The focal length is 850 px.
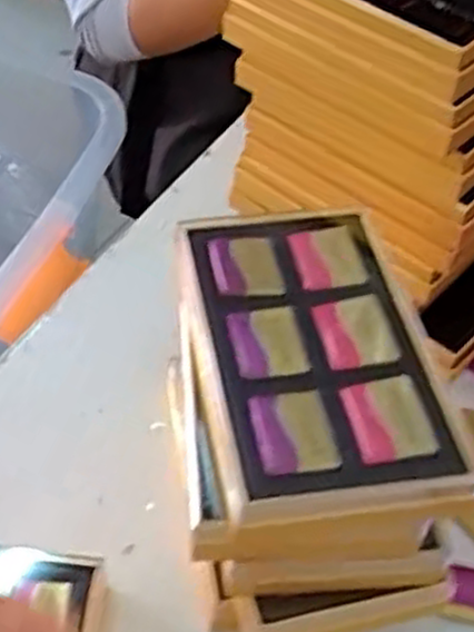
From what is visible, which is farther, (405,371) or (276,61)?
(276,61)

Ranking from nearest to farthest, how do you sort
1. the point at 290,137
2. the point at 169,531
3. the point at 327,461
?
1. the point at 327,461
2. the point at 169,531
3. the point at 290,137

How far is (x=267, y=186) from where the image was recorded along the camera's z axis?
2.059ft

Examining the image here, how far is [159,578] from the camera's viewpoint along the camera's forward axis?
1.638 feet

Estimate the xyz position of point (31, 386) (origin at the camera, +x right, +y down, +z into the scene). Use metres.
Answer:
(-0.146, 0.050, 0.595)

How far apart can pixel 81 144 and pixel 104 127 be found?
0.031m

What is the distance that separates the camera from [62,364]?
0.611 metres

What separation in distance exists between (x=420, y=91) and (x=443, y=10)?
0.166 feet

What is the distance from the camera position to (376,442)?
37.7 centimetres

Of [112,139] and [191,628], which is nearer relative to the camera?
[191,628]

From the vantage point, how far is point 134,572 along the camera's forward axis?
0.504m

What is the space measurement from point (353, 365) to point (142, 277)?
0.296 meters

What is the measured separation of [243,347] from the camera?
0.402m

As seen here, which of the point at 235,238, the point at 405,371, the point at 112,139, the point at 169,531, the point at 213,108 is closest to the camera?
the point at 405,371

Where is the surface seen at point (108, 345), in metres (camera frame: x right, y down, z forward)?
(-0.095, 0.022, 0.625)

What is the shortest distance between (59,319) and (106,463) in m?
0.134

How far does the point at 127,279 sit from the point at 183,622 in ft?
0.894

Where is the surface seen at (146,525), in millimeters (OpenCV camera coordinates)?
(-56, 128, 522)

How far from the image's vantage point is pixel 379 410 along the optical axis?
1.273 feet

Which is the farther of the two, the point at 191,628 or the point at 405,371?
the point at 191,628

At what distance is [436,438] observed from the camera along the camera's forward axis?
0.381m

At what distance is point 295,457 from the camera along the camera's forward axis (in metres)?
0.365

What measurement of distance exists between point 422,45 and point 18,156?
0.573 metres
